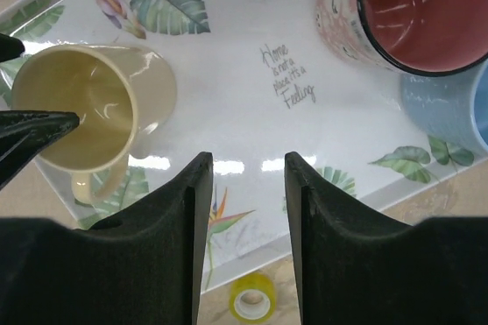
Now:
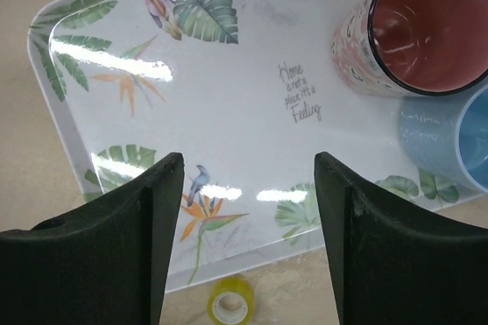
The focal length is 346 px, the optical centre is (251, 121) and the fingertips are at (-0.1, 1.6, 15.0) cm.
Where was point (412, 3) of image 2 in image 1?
out of view
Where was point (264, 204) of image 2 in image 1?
[269, 198]
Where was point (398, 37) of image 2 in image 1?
out of view
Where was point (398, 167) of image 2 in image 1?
[406, 137]
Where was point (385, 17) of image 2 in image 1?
out of view
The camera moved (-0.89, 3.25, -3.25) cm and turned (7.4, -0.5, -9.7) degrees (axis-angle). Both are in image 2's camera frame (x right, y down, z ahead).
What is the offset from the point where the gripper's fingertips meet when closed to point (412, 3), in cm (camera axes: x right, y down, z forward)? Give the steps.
Match in image 1: out of view, so can't triangulate
Estimated depth ~ 28.1 cm
Right of the camera ~ 13.3 cm
Down from the camera ~ -9.7 cm
Offset = (right, down, depth) - fingertips = (13.3, -9.7, 28.1) - (-0.1, 1.6, 15.0) = (13.4, -11.3, 13.1) cm
Between the fingers? no
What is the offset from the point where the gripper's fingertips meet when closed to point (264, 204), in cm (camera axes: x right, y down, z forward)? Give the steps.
Match in image 1: (269, 198)
Lens distortion: small
Corrected for the turn = (269, 198) rotated by (-7.4, 0.5, 9.7) degrees = (255, 249)
Shift in y = 249 - 204 = 45 px
Pixels from centre = 249 - 121 = 128 px
Depth = (focal length * move down - pixels from centre * move ahead) / shift = (346 * 3.25 - 128 * (-3.25)) / 45 = (1124.5 - (-416)) / 45 = 1540.5 / 45 = 34.2 cm
Right of the camera = (x - centre x) * depth / focal length = (264 - 251) * 34.2 / 346 = 1.3 cm
Down from the camera = (y - centre y) * depth / focal length = (204 - 121) * 34.2 / 346 = 8.2 cm
Offset = (right, down, depth) - fingertips = (1.3, 8.2, 34.2) - (-0.1, 1.6, 15.0) = (1.4, 6.6, 19.2) cm
Between the fingers? no
